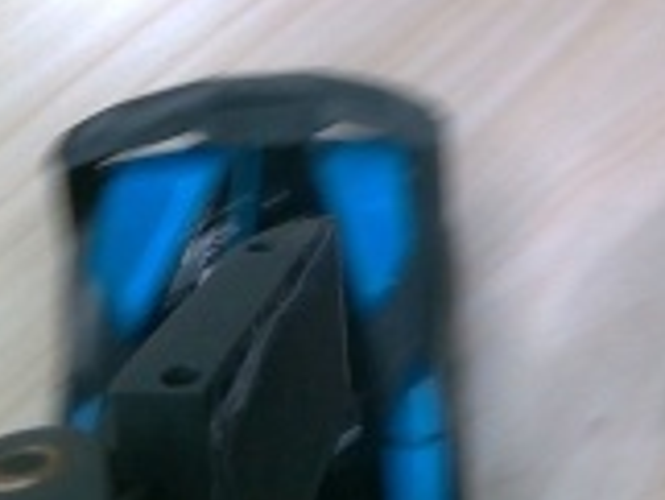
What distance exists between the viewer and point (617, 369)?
0.16m

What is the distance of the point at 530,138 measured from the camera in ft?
0.62

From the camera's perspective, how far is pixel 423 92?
0.655ft

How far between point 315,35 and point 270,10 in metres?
0.01

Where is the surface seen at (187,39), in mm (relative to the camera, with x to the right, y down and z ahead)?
(-32, -49, 218)

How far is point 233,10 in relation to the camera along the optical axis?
0.22m

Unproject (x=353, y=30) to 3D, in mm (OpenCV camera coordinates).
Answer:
(6, -51, 211)

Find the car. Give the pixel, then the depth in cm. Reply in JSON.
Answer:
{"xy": [394, 266], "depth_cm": 15.1}

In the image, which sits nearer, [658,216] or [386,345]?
[386,345]

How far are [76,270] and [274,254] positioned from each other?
78 mm

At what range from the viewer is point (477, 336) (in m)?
0.17

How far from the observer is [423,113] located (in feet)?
0.53

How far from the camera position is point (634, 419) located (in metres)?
0.16

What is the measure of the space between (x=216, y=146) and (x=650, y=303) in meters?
0.09

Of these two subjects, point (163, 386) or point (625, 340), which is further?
point (625, 340)

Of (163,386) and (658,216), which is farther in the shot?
(658,216)

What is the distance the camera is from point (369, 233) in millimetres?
155
